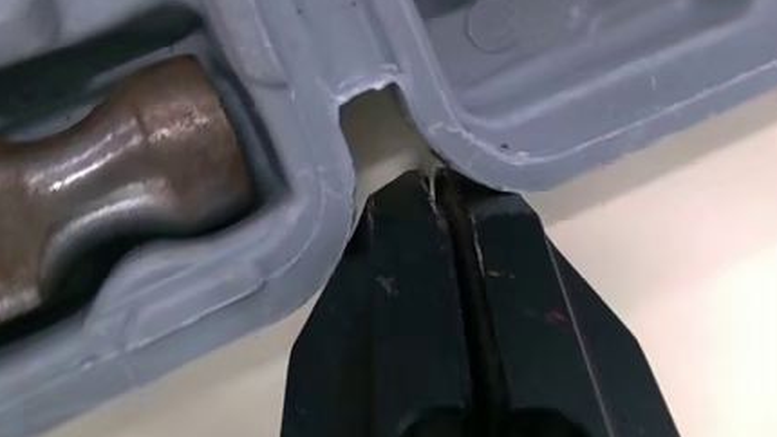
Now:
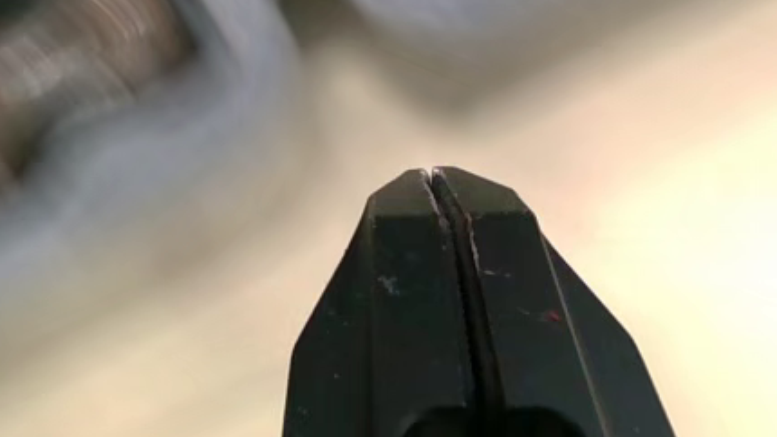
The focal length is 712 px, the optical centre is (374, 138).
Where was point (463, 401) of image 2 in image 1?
on the gripper
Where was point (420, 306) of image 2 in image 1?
on the gripper
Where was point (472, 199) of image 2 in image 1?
on the gripper
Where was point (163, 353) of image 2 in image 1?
out of view
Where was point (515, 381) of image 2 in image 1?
on the gripper
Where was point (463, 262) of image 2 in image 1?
on the gripper
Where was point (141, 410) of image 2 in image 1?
out of view
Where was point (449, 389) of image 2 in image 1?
on the gripper
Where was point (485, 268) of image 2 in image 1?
on the gripper
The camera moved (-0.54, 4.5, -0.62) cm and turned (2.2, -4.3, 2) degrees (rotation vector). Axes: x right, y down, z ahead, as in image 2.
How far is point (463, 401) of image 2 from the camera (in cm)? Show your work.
In image 1: it moves with the camera, so can't triangulate
Depth ≈ 5.8 cm
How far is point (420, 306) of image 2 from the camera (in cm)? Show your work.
In image 1: it moves with the camera, so can't triangulate
Depth ≈ 6.6 cm
